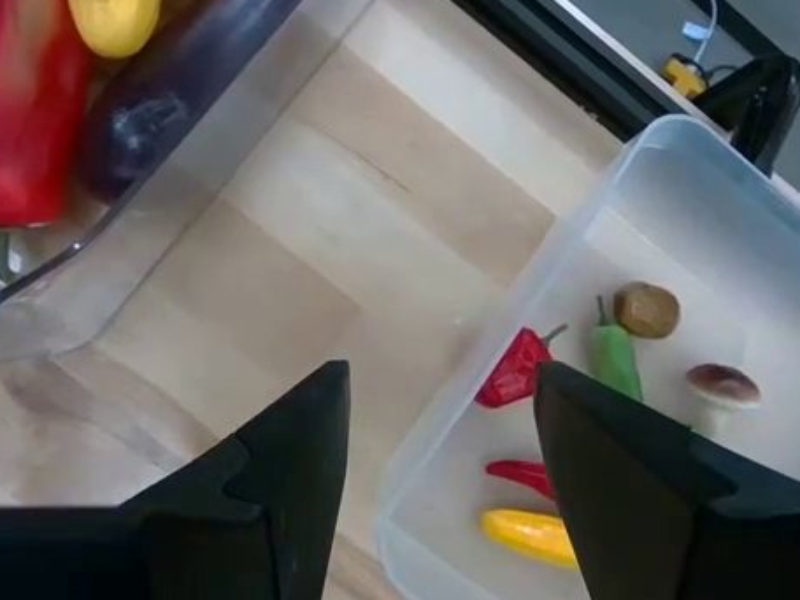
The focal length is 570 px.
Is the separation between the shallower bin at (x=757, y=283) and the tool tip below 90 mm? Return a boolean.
False

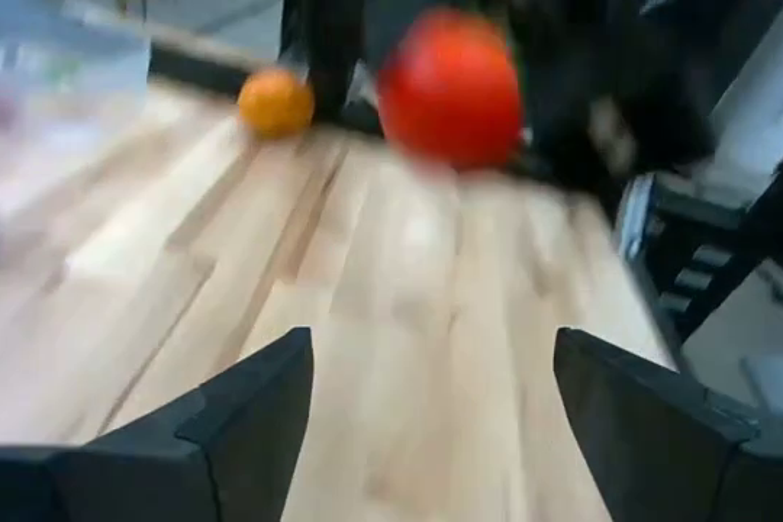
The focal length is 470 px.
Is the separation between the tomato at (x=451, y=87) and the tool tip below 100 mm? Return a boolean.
True

